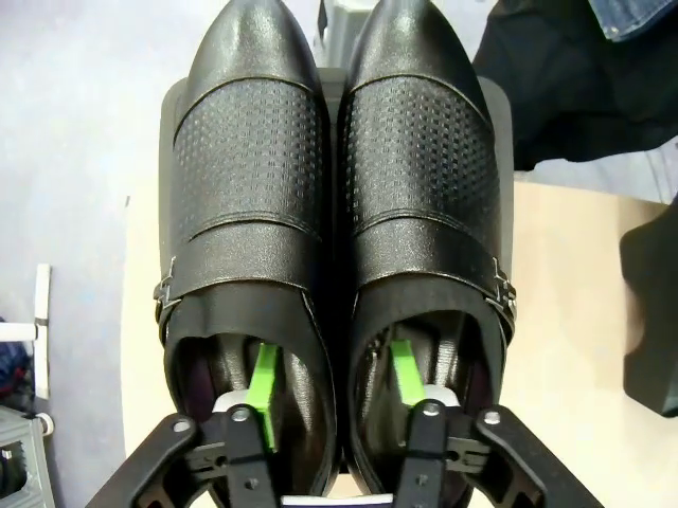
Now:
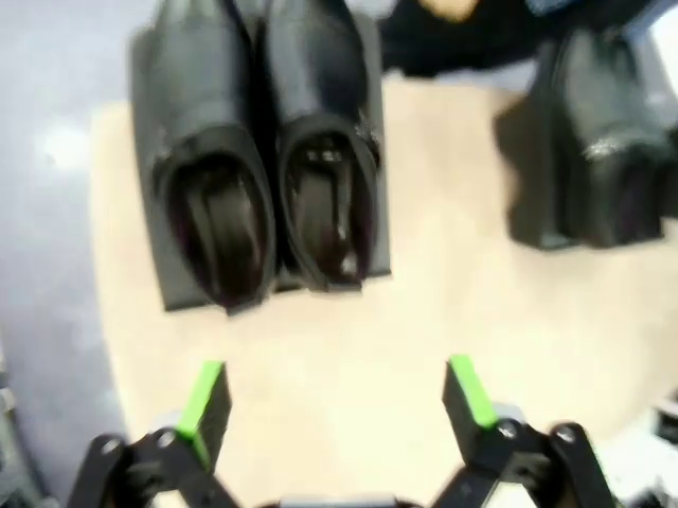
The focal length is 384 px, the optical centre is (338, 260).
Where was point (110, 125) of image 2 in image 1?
[156, 203]
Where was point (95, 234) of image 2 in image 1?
[124, 334]
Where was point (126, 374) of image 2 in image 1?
hidden
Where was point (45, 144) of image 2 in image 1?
[123, 185]
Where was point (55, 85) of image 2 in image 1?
[141, 125]
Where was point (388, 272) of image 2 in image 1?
hidden
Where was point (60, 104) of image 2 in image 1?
[144, 146]
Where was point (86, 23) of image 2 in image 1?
[178, 67]
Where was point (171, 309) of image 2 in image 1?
hidden
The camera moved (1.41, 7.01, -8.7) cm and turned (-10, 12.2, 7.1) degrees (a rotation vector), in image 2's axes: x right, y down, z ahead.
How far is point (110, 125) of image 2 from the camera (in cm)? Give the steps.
In image 1: (156, 203)
Lens distortion: too large to triangulate
Depth by eye ≈ 35.1 cm
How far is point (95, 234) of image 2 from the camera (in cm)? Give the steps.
In image 1: (124, 334)
Lens distortion: too large to triangulate
Depth by eye ≈ 35.0 cm
